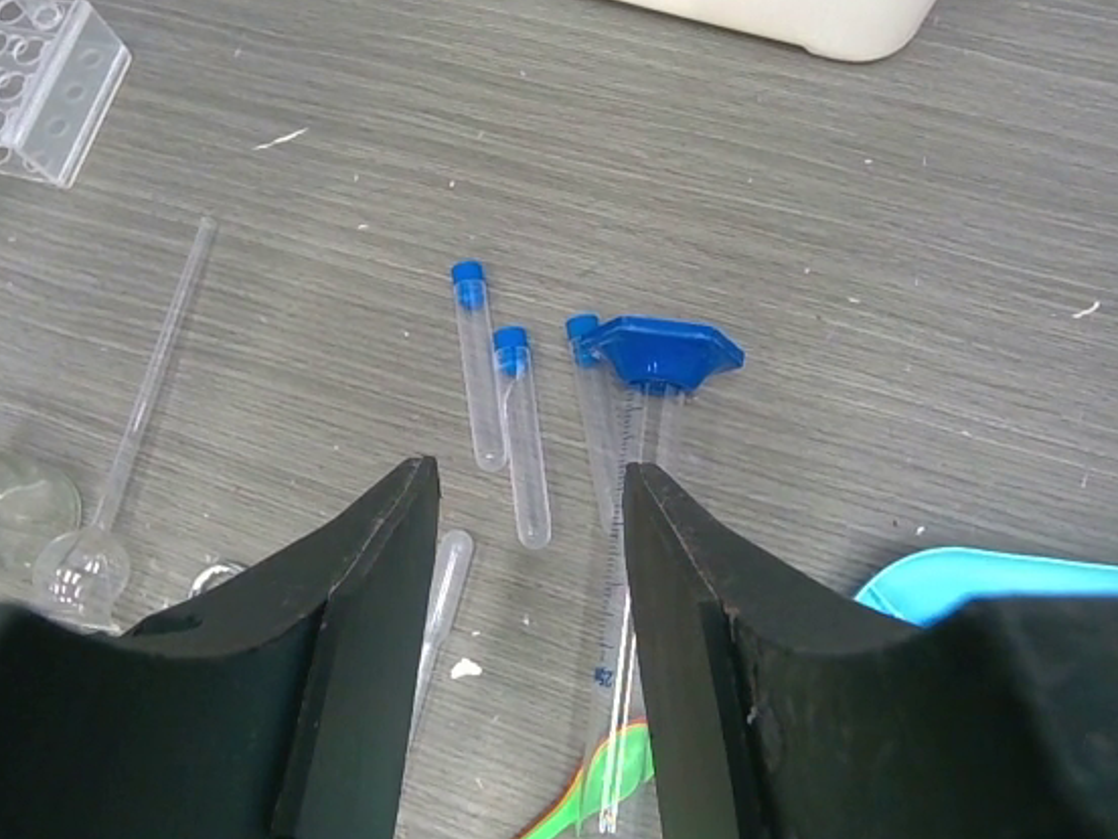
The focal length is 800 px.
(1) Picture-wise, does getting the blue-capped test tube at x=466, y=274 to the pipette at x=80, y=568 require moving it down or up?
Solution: Down.
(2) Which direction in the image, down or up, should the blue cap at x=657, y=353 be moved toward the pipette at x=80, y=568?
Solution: Down.
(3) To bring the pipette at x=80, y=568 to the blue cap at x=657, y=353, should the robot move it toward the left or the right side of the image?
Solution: Right.
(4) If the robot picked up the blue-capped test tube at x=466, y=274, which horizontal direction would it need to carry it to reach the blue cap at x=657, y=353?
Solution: Right.
